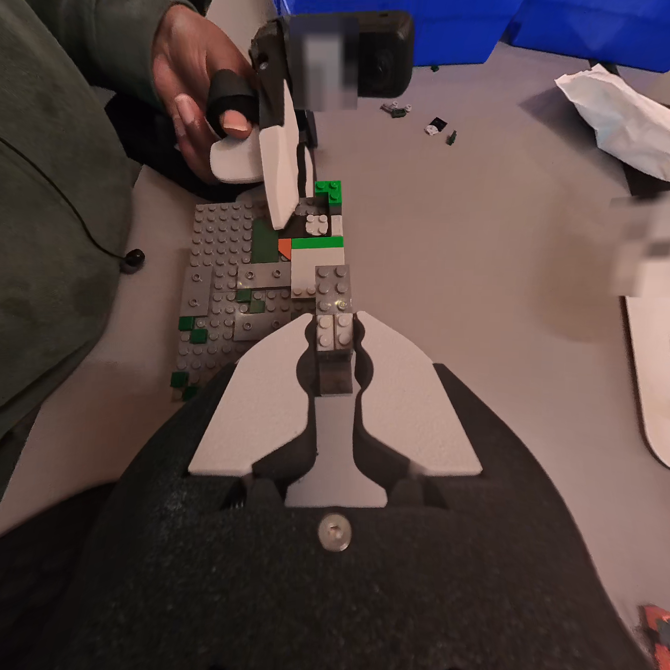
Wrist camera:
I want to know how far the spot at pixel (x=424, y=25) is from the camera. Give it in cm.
33.6 cm.

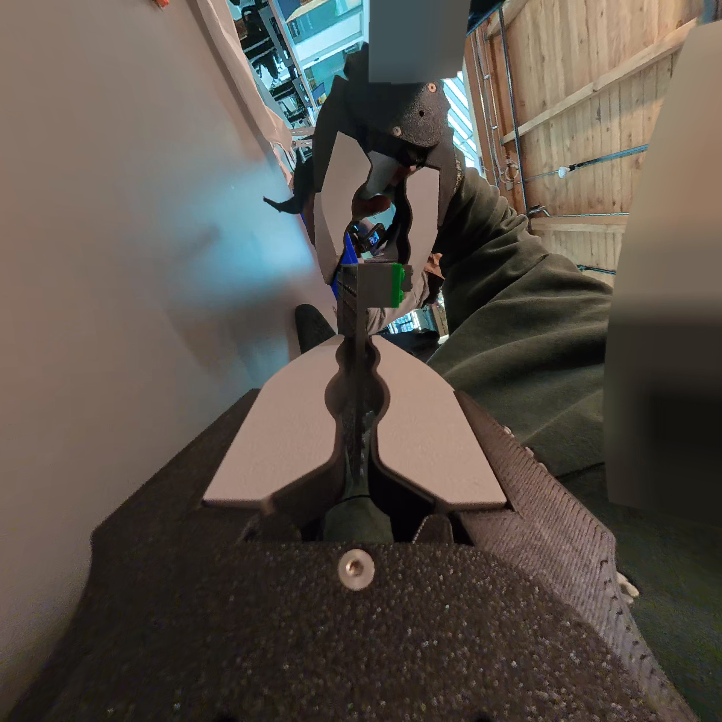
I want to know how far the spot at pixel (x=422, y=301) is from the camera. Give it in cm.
128.3 cm.

